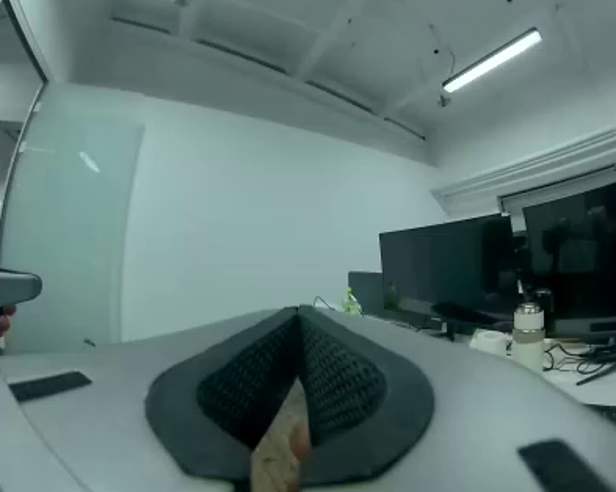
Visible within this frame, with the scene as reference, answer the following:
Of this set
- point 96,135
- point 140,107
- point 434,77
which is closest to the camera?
point 96,135

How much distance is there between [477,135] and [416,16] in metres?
2.109

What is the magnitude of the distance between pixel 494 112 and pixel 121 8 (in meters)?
5.283

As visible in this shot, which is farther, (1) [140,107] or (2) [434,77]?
(2) [434,77]

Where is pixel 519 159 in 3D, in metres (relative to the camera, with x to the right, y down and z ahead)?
(2.750, -0.959, 2.326)

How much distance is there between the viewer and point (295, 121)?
8.359 feet

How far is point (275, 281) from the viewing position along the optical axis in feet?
7.103

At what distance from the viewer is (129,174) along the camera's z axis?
5.120 ft

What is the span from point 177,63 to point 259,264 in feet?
7.663

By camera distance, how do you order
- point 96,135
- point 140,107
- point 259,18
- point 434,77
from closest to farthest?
point 96,135
point 140,107
point 259,18
point 434,77

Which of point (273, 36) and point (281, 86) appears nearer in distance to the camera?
point (273, 36)

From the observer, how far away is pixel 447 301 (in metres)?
0.811

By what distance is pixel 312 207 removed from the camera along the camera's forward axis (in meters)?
2.419

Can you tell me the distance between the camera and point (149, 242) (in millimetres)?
1664

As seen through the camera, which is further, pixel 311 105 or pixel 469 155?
pixel 469 155

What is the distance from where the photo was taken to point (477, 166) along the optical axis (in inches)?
120.55

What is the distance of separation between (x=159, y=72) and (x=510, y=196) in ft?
15.839

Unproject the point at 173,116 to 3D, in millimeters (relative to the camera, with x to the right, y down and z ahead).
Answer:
(-1252, -1136, 1756)

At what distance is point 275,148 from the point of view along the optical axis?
7.392ft

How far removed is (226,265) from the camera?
1.960 meters

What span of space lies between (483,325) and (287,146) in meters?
2.249

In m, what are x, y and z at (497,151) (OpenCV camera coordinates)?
(2.798, -1.231, 2.738)

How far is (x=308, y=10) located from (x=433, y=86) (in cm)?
189.8
